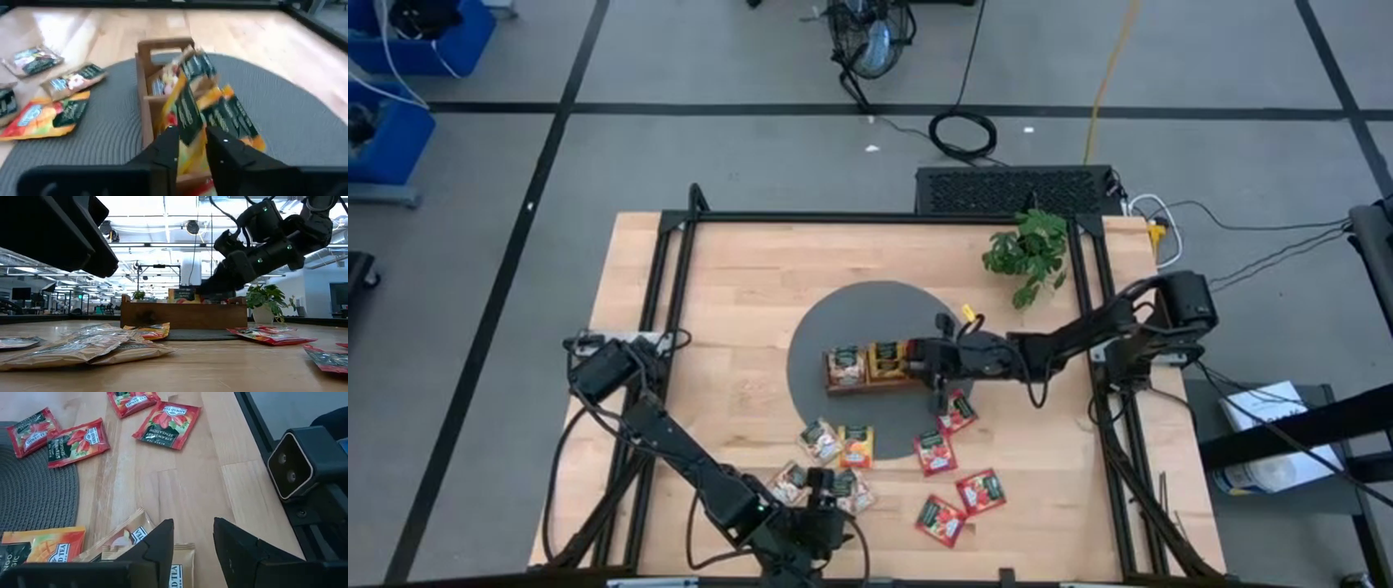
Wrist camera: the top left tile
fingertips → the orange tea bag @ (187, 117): 0.9 in.
